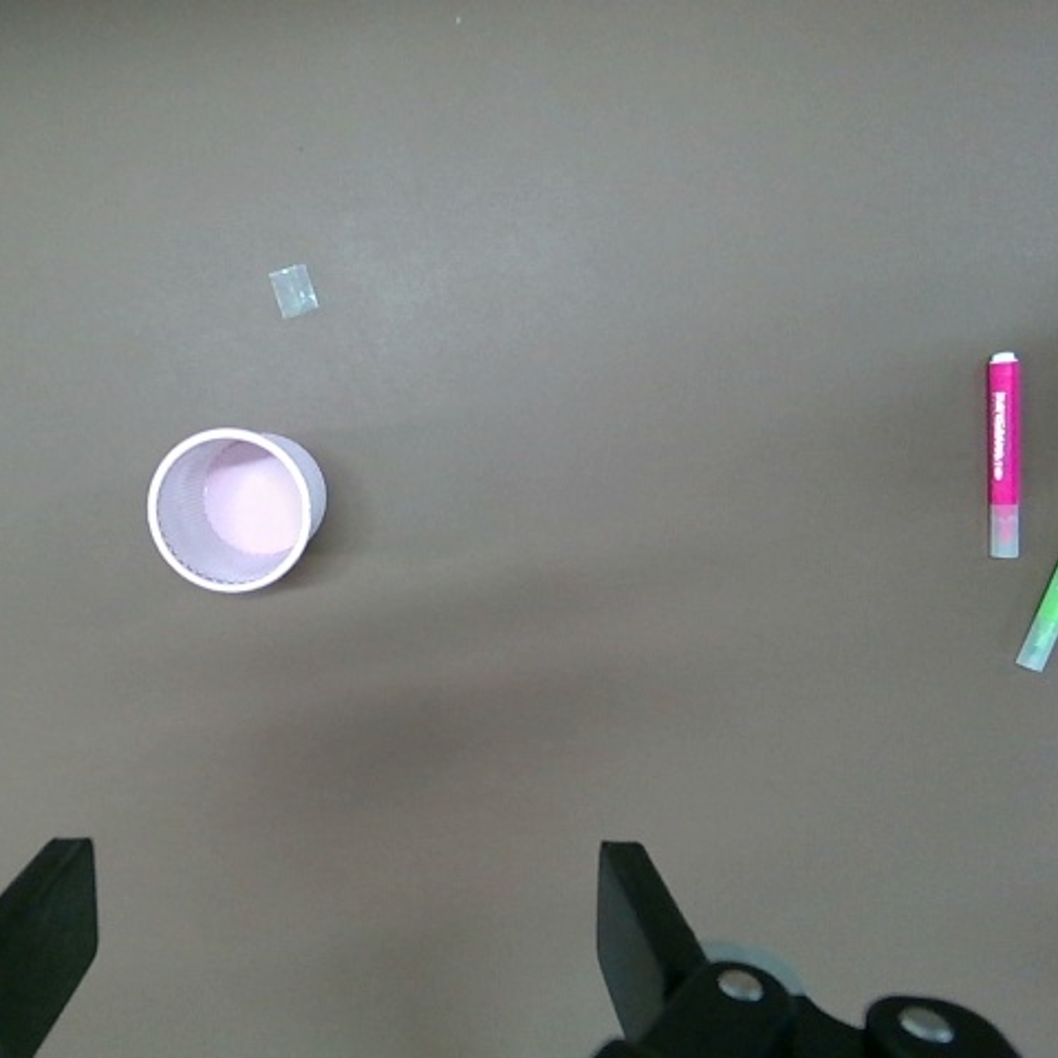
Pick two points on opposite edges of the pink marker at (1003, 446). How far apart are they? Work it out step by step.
Real span ≈ 13.1 cm
Opposite edges: (1003, 353), (1003, 556)
Span in the image = 556 - 353 = 203 px
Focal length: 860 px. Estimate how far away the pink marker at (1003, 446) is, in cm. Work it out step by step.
Distance = focal length × real span / span in the image = 860 × 13.1 / 203 = 55.5 cm
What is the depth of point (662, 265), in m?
0.537
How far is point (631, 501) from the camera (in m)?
0.558
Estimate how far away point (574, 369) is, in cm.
54.7
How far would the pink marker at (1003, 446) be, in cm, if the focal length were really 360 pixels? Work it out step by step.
Distance = focal length × real span / span in the image = 360 × 13.1 / 203 = 23.2 cm
